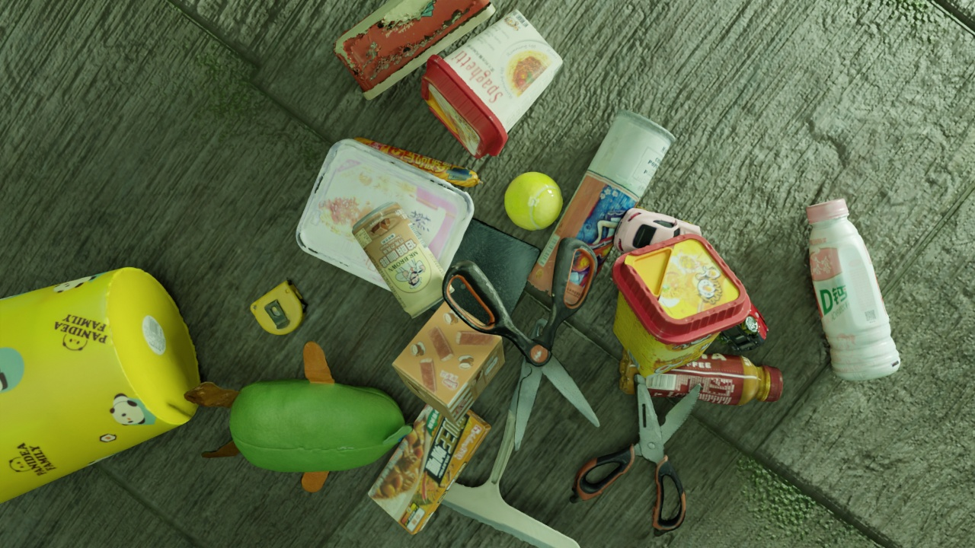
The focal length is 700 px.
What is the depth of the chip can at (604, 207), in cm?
77.7
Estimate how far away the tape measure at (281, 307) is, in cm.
82.9
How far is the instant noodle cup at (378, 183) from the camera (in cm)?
79.6
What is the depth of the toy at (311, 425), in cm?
80.3
